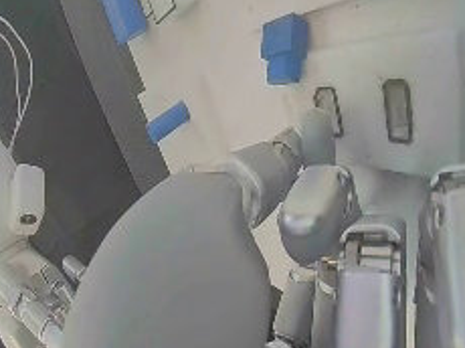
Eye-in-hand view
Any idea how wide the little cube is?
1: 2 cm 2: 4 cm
1

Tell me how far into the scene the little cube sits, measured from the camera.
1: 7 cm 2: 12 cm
2

